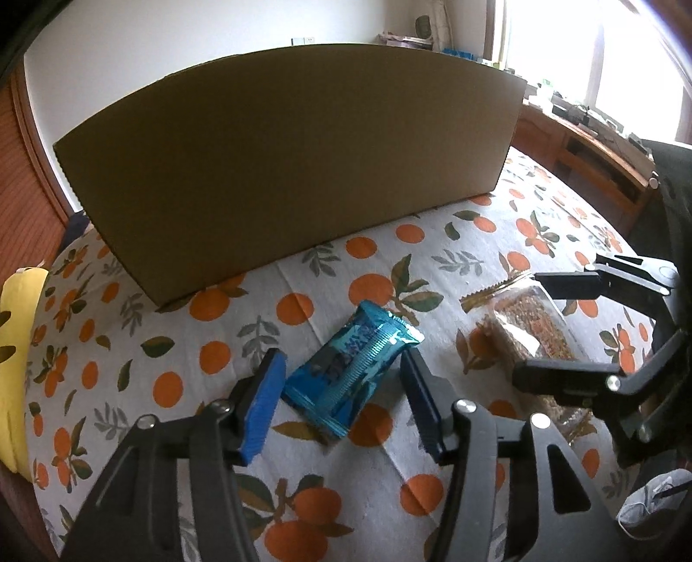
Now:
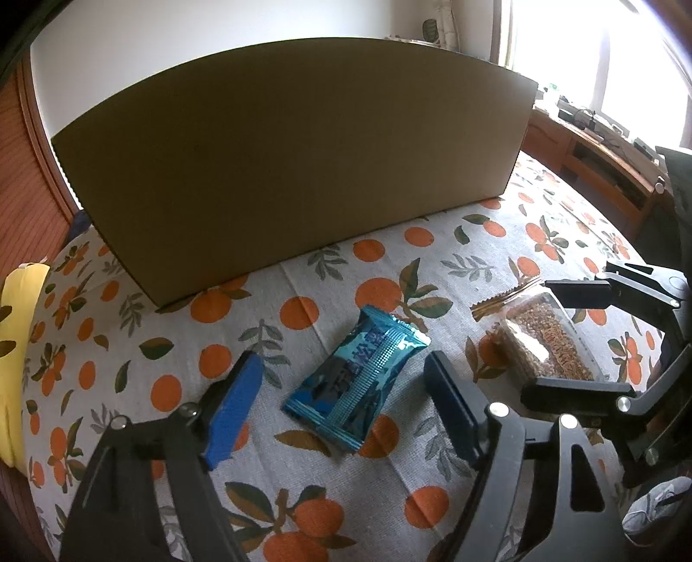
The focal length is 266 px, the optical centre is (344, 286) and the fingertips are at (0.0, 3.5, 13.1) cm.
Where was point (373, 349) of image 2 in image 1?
[365, 342]
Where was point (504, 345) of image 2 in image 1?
[493, 336]
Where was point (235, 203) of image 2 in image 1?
[235, 204]
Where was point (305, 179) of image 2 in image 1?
[301, 180]
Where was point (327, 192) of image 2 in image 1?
[321, 192]
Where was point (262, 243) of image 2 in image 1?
[259, 242]
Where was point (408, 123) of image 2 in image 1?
[399, 124]
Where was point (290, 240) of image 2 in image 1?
[285, 239]
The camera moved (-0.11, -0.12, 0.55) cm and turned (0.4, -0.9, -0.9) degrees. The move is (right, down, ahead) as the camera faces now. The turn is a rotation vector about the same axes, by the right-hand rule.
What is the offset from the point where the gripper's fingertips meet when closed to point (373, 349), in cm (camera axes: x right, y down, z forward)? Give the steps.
In image 1: (365, 342)
Lens distortion: small
Without the rotation = (365, 342) rotated by (-0.4, 0.9, 0.9) degrees = (368, 344)
Parallax in x = 368 − 373 = -5 px, too small to triangulate
Depth by eye ≈ 11.2 cm
Right of the camera = (x − centre x) × depth / focal length = (373 − 344) × 11.2 / 266 = 1.2 cm
Down from the camera = (y − centre y) × depth / focal length = (349 − 286) × 11.2 / 266 = 2.7 cm
Offset = (right, down, depth) − fingertips = (1.2, 2.7, 11.2) − (0.0, 3.5, 13.1) = (1.2, -0.8, -1.9) cm
If I closed now, would that point be between the fingertips? maybe
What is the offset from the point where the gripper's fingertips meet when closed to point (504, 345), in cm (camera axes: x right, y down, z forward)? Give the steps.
In image 1: (493, 336)
Lens distortion: too large to triangulate
Depth by eye ≈ 11.5 cm
Right of the camera ≈ 8.1 cm
Down from the camera ≈ 3.0 cm
Offset = (right, down, depth) − fingertips = (8.1, 3.0, 11.5) − (0.0, 3.5, 13.1) = (8.1, -0.5, -1.6) cm
If I closed now, would that point be between the fingertips? no
